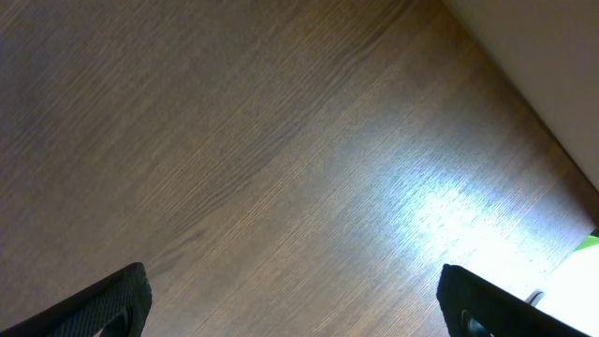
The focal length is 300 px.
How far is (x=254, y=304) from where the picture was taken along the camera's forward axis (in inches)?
14.02

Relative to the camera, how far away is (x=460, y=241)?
0.380m

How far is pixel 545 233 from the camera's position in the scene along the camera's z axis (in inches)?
15.49

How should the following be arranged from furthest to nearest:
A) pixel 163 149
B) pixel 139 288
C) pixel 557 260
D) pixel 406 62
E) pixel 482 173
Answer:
pixel 557 260
pixel 482 173
pixel 406 62
pixel 163 149
pixel 139 288

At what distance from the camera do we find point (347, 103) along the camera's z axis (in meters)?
0.341

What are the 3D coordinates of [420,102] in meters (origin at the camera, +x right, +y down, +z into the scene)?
(0.144, -0.075, 0.351)

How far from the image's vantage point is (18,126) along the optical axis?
11.90 inches

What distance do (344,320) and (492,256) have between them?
0.208 meters

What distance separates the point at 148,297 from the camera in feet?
0.314

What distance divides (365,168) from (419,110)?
93mm

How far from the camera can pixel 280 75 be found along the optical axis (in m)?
0.328

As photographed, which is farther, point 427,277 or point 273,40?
point 427,277

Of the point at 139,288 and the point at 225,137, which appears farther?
the point at 225,137

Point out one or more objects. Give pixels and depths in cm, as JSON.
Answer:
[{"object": "white wall", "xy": [552, 56], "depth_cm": 28.5}]

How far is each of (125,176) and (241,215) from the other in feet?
0.425

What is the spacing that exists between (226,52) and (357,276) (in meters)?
0.297

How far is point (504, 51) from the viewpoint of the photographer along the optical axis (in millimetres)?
328

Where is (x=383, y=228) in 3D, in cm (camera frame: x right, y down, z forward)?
(10.4, 7.4, 36.4)
